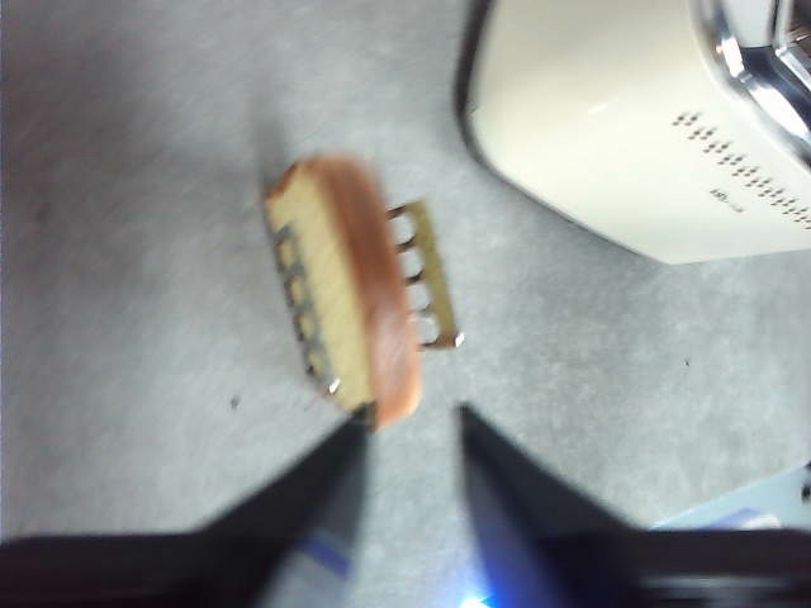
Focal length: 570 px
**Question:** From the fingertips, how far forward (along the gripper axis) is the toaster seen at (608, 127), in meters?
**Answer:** 0.202 m

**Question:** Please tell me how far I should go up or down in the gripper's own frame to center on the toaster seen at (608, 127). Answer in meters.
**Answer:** up: 0.053 m

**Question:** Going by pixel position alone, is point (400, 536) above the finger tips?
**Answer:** no

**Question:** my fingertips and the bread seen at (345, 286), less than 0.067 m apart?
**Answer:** no

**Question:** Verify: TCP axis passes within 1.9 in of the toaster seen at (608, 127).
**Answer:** no

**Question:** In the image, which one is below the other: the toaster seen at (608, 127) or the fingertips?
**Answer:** the fingertips

